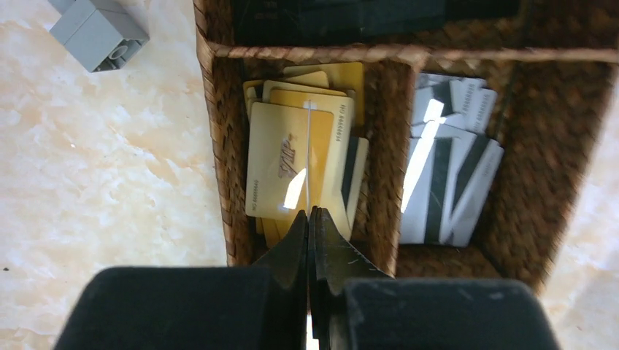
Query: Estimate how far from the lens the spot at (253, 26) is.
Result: 0.196 m.
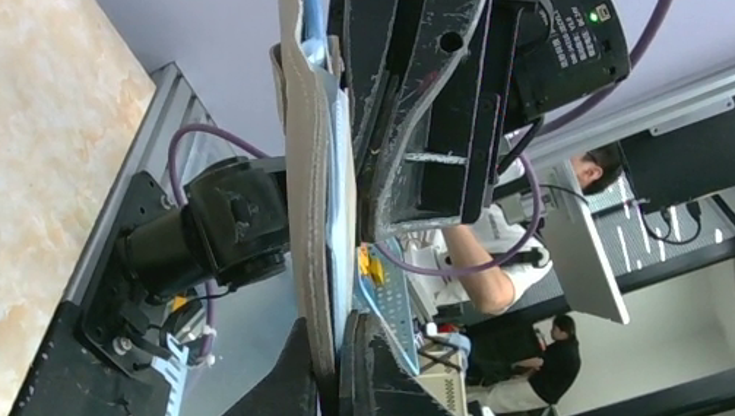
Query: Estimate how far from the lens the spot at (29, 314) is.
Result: 0.378 m.
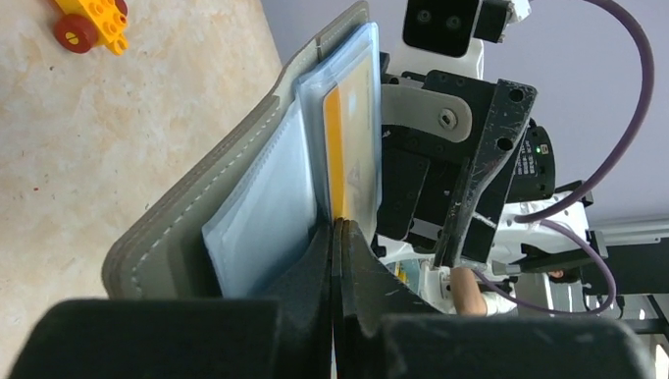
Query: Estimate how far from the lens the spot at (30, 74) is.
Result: 0.295 m.
